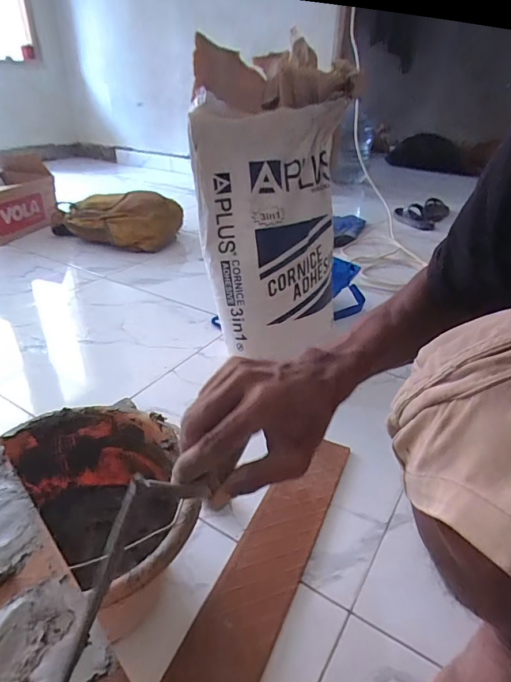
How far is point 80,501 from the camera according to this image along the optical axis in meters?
0.54

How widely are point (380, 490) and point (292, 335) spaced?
34.2 cm

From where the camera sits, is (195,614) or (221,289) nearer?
(195,614)

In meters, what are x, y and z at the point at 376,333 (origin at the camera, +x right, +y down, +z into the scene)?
(0.112, -0.007, 0.401)

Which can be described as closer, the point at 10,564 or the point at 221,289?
the point at 10,564

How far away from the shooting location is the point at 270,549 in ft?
1.82

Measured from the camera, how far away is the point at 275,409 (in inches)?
12.01

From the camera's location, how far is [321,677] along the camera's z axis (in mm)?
449

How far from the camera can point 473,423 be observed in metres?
0.18

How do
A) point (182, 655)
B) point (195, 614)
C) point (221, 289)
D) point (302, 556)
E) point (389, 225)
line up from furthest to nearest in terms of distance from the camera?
point (389, 225)
point (221, 289)
point (302, 556)
point (195, 614)
point (182, 655)

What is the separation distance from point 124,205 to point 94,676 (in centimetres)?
139.7

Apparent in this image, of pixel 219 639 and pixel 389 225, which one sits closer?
pixel 219 639

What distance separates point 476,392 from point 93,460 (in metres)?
0.50

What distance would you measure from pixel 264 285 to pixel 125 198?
86.5 cm

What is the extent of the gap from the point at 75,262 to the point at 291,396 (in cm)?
131.2

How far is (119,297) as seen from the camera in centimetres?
120.6

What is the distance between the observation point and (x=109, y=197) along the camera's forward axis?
148.9 cm

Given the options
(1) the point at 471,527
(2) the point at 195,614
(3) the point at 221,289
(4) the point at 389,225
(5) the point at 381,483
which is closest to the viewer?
(1) the point at 471,527

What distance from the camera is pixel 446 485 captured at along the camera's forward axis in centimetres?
18.8

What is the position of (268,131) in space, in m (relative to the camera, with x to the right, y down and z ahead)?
(0.021, -0.355, 0.734)

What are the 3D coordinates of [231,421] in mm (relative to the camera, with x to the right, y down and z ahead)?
(-17, 55, 296)

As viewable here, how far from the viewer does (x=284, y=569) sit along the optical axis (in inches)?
21.10

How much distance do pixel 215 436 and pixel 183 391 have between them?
22.08 inches
